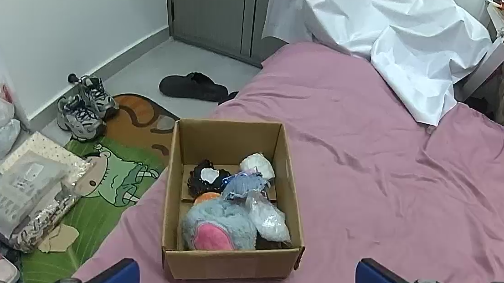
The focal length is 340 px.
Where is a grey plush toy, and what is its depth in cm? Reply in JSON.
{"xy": [215, 225], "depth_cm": 36.8}
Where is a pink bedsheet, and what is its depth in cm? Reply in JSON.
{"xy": [456, 202], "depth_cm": 48.8}
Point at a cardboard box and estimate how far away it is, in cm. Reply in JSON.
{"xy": [225, 143], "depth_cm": 47.8}
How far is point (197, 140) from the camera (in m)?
0.474
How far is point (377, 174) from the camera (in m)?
0.523
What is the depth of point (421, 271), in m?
0.414
